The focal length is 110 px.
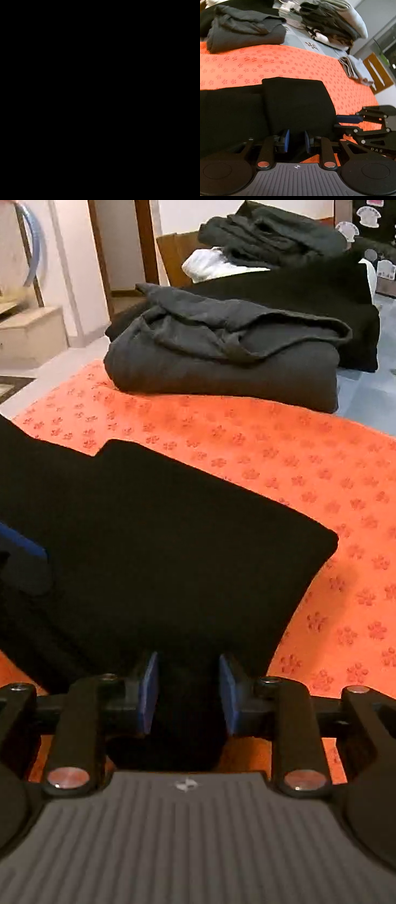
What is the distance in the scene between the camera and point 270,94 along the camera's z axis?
167 millimetres

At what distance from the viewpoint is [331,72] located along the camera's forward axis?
1.263 feet

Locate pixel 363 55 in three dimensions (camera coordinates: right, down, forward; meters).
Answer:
(0.806, -0.532, 1.153)

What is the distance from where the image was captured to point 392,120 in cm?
16.2

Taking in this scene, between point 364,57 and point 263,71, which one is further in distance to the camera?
point 364,57

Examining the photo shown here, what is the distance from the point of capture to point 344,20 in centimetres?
38.0

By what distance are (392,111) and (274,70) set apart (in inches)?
11.23

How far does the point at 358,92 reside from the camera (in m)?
0.435

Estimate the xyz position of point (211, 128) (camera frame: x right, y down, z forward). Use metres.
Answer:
(-0.115, 0.038, 0.113)

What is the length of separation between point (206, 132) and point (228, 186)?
11.4 centimetres

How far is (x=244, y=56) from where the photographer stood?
0.729 ft

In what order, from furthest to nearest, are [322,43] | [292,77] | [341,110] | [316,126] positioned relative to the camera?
[322,43] → [341,110] → [292,77] → [316,126]

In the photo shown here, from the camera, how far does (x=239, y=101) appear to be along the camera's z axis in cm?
14.2

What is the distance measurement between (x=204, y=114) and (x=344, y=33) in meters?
0.611

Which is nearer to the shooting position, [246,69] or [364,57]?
[246,69]

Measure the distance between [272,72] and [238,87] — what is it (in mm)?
100

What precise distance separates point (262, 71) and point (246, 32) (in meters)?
0.102

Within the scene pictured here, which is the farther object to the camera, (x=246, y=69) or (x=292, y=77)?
(x=292, y=77)

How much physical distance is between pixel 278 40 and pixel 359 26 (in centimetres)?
42.5

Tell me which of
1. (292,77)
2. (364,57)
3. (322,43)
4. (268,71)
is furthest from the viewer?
(364,57)

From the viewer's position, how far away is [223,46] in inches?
7.23

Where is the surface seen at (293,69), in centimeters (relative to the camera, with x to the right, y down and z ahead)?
(-1.2, -7.7, 29.3)

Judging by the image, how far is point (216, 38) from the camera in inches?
6.28
